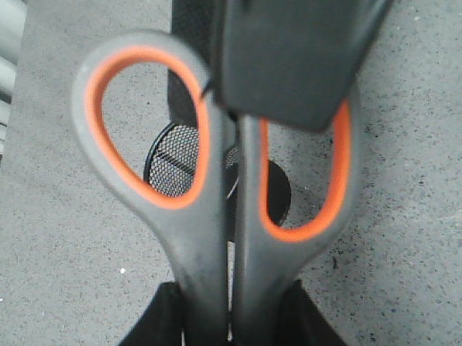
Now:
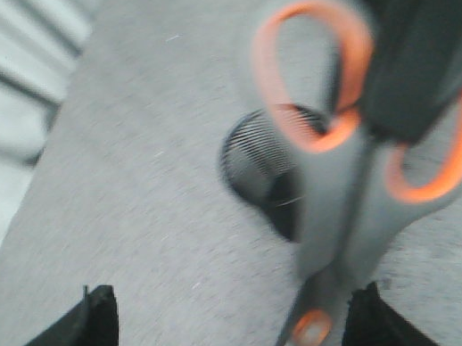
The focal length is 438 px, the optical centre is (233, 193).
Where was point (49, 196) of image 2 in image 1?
[7, 256]
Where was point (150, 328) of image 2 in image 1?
out of view
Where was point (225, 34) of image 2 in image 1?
hidden
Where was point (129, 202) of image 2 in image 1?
[83, 243]
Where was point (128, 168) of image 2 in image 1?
[75, 209]
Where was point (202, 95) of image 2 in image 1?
[129, 119]
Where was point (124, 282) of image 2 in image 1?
[94, 324]
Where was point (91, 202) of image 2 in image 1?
[47, 252]
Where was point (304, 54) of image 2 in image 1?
hidden
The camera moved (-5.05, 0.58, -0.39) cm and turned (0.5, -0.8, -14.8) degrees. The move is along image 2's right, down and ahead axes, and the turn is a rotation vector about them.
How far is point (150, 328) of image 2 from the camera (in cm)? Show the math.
Same point in image 1: out of view, so can't triangulate
Estimated depth ≈ 41.0 cm
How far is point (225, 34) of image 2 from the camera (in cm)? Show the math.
Same point in image 1: hidden, so can't triangulate
Estimated depth ≈ 53.7 cm
